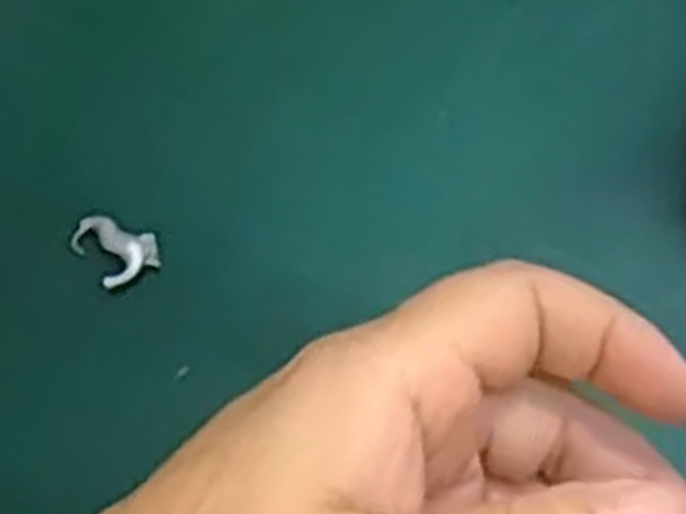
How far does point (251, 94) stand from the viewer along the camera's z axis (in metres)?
0.351

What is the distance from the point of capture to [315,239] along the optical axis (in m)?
0.343

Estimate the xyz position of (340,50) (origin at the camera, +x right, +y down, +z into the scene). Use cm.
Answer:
(0.0, -5.5, 35.4)

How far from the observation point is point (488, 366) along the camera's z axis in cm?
23.3

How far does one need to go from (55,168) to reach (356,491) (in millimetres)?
160

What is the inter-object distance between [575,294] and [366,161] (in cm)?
12.0

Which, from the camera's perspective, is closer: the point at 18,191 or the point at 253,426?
the point at 253,426

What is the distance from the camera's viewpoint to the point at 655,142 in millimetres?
340

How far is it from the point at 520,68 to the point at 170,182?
0.097 meters

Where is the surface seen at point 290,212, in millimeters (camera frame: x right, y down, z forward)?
(-13, -11, 343)

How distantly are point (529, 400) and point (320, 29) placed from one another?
5.58 inches

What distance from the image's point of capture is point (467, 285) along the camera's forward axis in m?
0.233

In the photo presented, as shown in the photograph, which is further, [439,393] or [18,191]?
[18,191]

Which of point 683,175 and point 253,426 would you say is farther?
point 683,175

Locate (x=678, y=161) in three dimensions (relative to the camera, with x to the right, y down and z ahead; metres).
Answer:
(0.087, -0.025, 0.337)

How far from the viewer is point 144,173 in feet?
1.117

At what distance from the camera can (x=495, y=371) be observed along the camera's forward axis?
23.4cm

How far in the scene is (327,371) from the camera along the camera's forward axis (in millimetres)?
221

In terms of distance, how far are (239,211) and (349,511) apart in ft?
0.482

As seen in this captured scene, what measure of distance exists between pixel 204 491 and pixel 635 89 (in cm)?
18.3

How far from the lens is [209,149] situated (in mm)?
346
